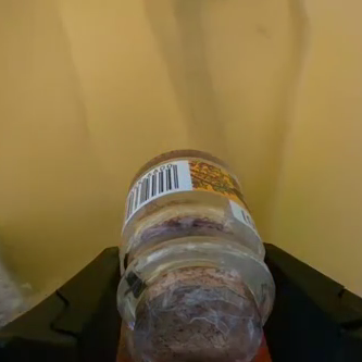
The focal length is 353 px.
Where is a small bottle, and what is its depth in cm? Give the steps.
Pixel: (192, 261)
Edges: (121, 270), (269, 270)
Apparent size = 269 - 121 = 148 px
Physical size ≈ 3.4 cm
Depth = focal length · physical size / apparent size = 353 · 3.4 / 148 = 8.1 cm
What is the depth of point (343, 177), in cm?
15.1
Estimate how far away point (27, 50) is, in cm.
14.8
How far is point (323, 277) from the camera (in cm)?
8.0
